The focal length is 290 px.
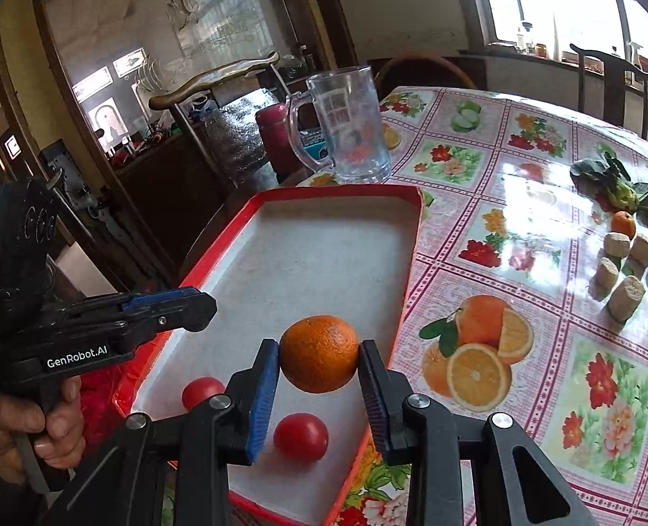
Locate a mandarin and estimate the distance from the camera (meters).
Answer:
(320, 354), 0.107 meters

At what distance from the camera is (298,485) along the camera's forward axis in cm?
13.4

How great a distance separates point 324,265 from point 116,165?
1.157m

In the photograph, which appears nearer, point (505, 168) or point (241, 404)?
point (241, 404)

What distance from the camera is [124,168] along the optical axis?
35.21 inches

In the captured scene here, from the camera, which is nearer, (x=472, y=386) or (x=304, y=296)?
(x=472, y=386)

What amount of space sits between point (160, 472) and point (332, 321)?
0.289ft

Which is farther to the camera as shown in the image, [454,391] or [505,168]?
[505,168]

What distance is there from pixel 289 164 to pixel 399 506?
20.75 inches

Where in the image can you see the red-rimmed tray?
(412, 251)

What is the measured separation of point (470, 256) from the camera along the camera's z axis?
9.14 inches

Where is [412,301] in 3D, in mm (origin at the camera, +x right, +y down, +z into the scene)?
(70, 30, 216)

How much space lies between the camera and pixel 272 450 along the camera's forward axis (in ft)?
0.507

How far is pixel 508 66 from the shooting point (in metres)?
0.994

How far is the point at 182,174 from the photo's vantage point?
1.044 m

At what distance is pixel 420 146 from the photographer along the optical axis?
393mm

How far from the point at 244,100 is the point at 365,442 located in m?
0.784

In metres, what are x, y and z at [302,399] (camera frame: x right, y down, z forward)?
(-0.014, 0.092, 0.178)

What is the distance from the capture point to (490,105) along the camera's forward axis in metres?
0.369
